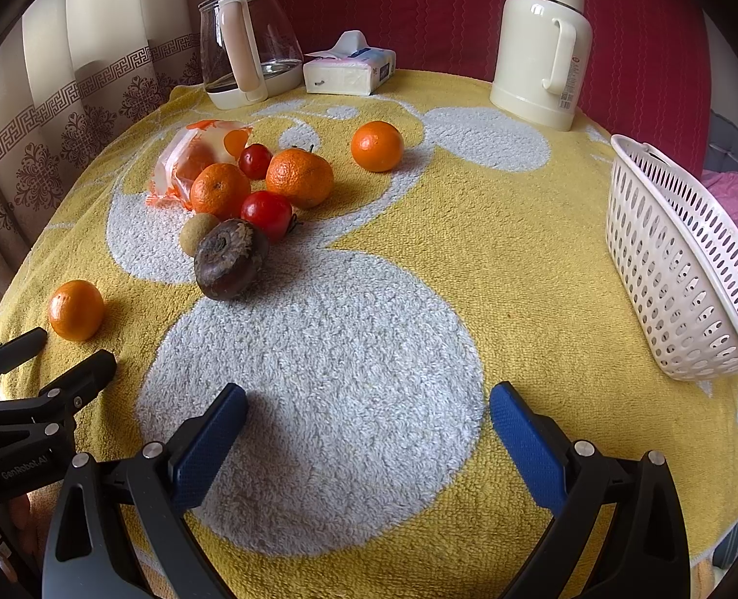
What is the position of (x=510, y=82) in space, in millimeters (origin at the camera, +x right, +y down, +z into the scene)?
(182, -279, 276)

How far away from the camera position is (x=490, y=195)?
0.185 m

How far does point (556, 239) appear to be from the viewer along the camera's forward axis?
16.1cm

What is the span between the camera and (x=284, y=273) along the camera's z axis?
0.485 ft

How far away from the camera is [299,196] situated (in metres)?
0.157

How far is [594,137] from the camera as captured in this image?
0.285 meters

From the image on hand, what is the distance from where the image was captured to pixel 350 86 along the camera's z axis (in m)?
0.305

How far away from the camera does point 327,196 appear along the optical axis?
0.184m

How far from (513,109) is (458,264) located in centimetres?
30.6

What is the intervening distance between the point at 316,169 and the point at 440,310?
3.97 inches

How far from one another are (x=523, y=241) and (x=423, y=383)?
108 mm

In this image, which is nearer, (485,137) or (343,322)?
(343,322)

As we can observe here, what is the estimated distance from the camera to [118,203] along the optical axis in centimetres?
20.5

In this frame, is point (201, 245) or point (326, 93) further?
point (326, 93)

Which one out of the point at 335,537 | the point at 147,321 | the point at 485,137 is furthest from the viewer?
the point at 485,137

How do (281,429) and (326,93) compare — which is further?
(326,93)

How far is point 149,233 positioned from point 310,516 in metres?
0.212

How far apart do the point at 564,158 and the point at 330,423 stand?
0.305 metres

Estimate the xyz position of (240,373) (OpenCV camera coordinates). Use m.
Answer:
(-0.055, 0.031, 0.117)

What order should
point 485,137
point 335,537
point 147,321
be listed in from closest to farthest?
point 335,537 < point 147,321 < point 485,137

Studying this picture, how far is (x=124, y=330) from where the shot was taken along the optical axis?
0.128 m

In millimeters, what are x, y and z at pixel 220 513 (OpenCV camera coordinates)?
(-55, 80, 80)

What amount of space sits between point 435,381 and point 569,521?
0.254 ft
